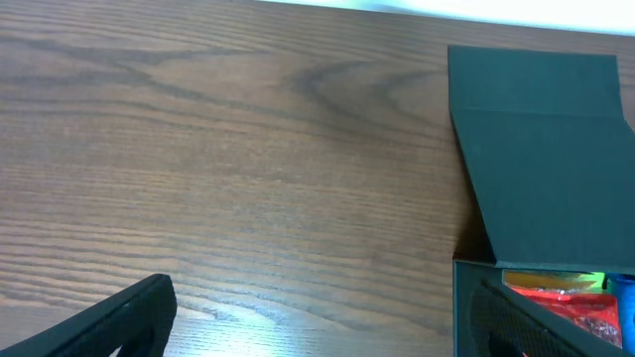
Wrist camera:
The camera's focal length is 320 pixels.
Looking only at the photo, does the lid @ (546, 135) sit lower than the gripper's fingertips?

no

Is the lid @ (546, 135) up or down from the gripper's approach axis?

down

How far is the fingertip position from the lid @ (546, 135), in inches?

approx 14.0 inches

